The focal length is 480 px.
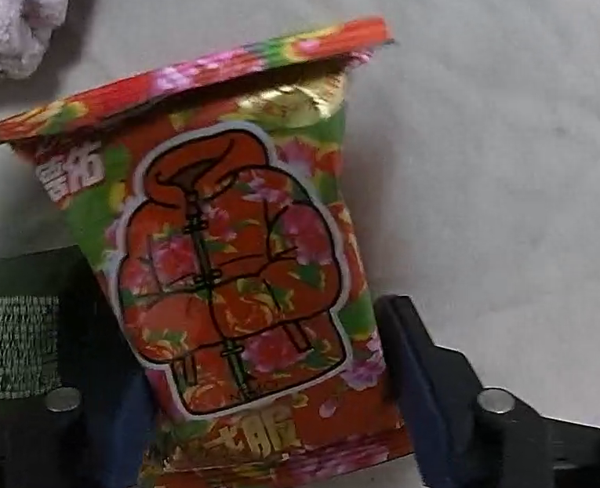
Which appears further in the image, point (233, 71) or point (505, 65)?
point (505, 65)

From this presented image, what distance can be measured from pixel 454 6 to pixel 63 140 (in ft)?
0.30

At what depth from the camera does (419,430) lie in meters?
0.09

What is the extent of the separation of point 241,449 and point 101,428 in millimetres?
35

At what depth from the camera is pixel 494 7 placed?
0.336 ft

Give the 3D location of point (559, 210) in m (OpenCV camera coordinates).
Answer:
(0.069, -0.007, 0.116)

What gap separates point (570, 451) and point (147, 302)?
83 millimetres

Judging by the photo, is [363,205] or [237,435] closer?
[237,435]

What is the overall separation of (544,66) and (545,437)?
87mm

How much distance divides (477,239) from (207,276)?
71mm

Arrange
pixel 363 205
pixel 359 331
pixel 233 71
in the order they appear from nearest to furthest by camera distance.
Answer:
pixel 233 71, pixel 359 331, pixel 363 205

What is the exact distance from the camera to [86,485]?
0.07m

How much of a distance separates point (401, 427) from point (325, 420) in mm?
19

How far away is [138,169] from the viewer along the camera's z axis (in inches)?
3.21

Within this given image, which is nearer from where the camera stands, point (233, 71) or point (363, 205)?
point (233, 71)

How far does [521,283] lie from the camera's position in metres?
0.12

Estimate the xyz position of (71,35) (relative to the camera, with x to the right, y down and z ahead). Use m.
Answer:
(-0.061, -0.054, 0.110)

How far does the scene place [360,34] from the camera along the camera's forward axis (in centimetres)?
7.3

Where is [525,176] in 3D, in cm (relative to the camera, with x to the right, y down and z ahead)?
(5.8, -1.6, 11.4)

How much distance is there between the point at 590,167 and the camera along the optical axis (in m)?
0.11

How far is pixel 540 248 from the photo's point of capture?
11.9 cm

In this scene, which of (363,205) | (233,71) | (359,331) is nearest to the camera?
(233,71)

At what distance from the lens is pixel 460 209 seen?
0.389 ft
